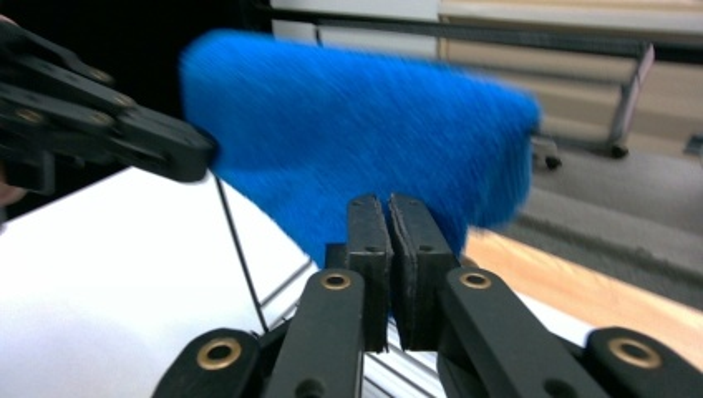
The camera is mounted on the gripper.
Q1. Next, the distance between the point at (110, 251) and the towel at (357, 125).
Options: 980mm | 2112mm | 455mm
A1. 455mm

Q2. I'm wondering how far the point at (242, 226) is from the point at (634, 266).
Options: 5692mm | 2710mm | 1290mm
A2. 1290mm

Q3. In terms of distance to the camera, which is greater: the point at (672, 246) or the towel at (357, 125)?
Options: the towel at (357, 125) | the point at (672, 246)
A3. the point at (672, 246)

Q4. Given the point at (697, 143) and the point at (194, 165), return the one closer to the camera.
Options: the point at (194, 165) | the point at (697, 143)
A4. the point at (194, 165)

